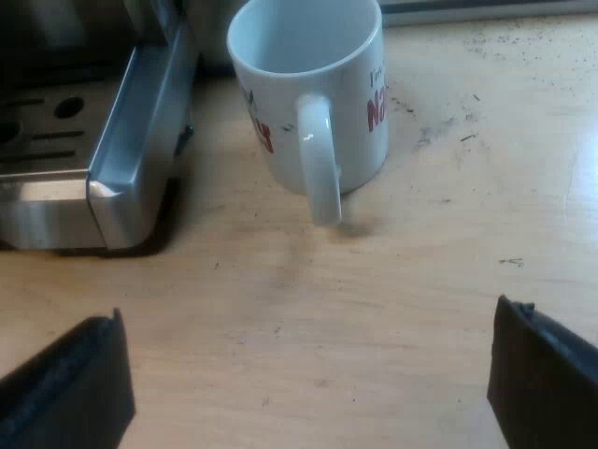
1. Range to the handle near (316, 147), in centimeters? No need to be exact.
About 27 cm
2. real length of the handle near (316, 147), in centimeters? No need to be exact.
About 7 cm
